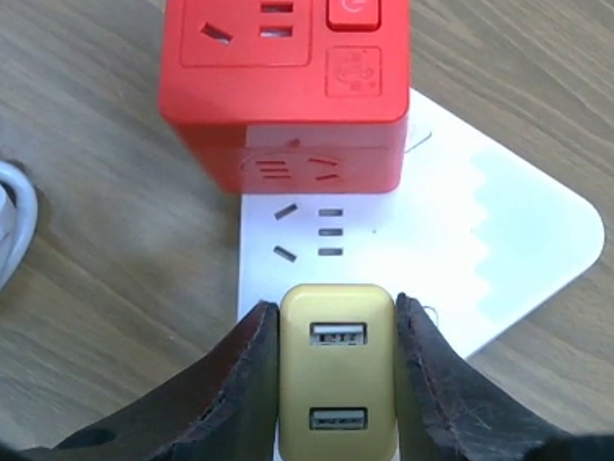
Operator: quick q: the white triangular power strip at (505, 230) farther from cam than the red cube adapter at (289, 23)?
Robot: Yes.
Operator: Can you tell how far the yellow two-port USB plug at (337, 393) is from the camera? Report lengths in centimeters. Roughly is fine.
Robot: About 14 centimeters.
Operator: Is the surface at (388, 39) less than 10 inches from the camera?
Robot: Yes.
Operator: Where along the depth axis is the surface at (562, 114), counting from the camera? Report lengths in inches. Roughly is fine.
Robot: About 10 inches.
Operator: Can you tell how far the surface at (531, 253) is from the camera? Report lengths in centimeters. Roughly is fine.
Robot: About 22 centimeters.
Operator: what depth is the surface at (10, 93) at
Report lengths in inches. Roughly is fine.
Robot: About 9 inches.
